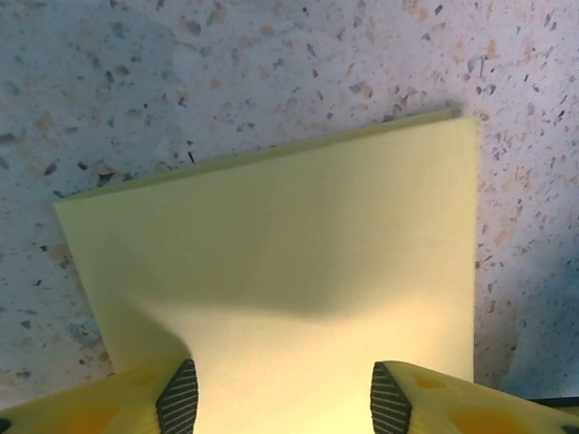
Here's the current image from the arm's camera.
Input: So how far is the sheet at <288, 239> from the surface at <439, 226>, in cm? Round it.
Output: 5 cm
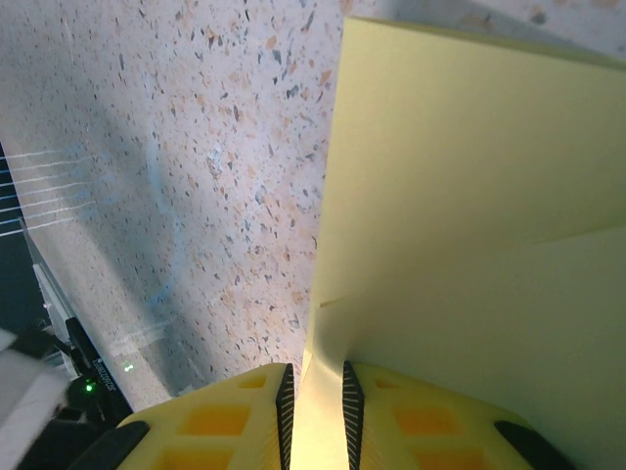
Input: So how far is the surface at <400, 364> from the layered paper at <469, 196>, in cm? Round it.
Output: 4 cm
